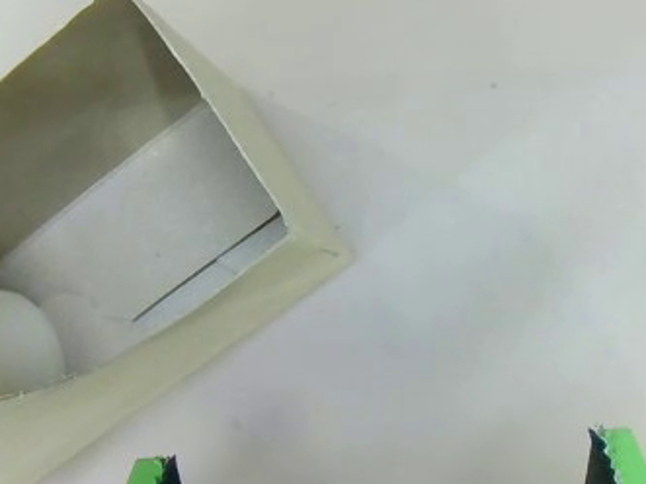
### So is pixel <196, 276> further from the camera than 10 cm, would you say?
yes

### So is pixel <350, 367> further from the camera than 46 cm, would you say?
no

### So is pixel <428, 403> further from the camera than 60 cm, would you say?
no

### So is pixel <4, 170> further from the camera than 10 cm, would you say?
yes

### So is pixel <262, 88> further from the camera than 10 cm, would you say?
yes

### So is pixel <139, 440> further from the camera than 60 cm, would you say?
no

